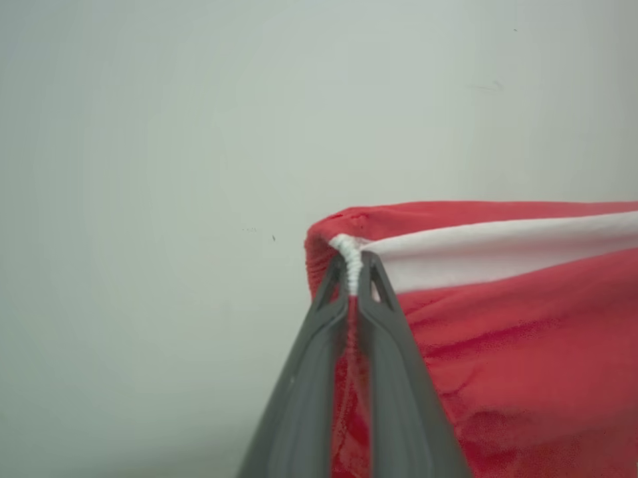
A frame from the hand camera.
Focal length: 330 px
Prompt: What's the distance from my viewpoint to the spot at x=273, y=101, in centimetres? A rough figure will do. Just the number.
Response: 49

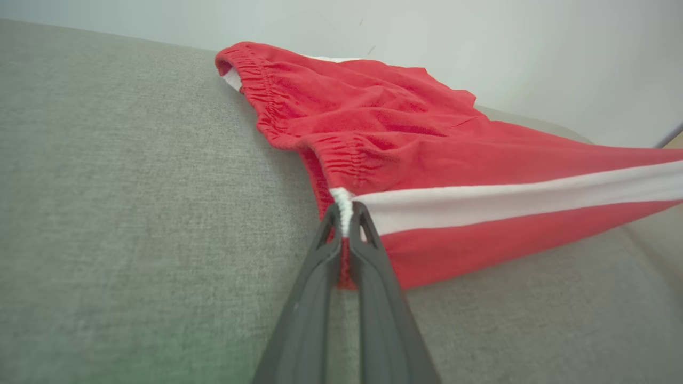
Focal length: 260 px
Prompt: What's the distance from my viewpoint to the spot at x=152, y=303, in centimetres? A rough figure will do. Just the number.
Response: 9

